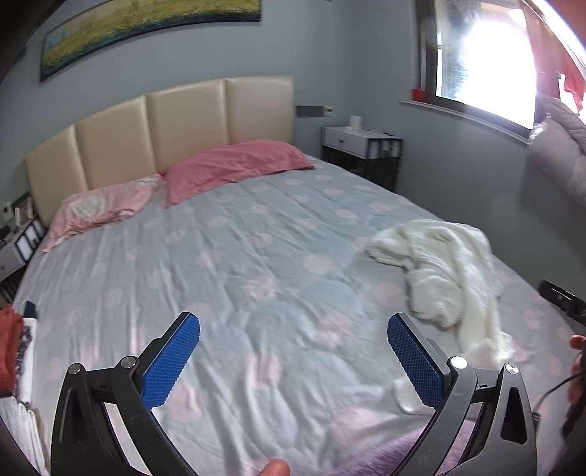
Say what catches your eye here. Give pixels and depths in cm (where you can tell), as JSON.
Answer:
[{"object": "nightstand", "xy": [361, 145], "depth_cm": 133.8}, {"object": "beige headboard", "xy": [154, 128], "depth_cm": 95.4}, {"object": "window", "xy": [487, 62]}]

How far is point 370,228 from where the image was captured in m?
0.657

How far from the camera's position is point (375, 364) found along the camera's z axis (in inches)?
12.77

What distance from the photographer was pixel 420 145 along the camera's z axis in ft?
4.303

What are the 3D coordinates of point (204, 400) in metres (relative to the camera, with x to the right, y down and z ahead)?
(-0.143, 0.246, 0.279)

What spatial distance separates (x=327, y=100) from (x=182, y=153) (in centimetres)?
115.7

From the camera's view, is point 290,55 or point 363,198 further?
point 290,55

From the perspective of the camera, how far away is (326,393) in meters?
0.292

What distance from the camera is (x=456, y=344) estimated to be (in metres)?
0.323

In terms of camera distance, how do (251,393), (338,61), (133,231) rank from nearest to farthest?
1. (251,393)
2. (133,231)
3. (338,61)

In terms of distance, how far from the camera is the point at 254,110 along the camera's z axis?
3.924ft

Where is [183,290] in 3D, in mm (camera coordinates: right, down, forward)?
(-253, 102, 470)

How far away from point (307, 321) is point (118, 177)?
129.7 cm

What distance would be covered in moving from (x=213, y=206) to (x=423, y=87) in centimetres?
164.8

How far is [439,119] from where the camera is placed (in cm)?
108.9

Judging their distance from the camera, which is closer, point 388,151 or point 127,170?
point 127,170

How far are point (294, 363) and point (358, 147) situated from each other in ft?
4.626

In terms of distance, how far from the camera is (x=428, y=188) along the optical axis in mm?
1396
